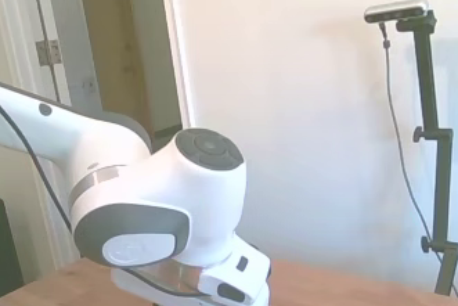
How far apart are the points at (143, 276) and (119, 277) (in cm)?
3.5
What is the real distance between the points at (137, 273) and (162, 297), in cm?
4.2
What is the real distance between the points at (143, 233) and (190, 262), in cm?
8.9
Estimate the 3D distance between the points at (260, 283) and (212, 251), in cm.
7.3
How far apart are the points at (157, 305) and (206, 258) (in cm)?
15.8
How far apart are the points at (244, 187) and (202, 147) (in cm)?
6.1
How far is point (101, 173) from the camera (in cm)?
52.6
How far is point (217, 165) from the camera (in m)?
0.510
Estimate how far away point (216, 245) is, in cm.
57.0
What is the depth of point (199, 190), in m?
0.514
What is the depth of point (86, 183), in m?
0.524
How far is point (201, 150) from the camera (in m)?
0.517
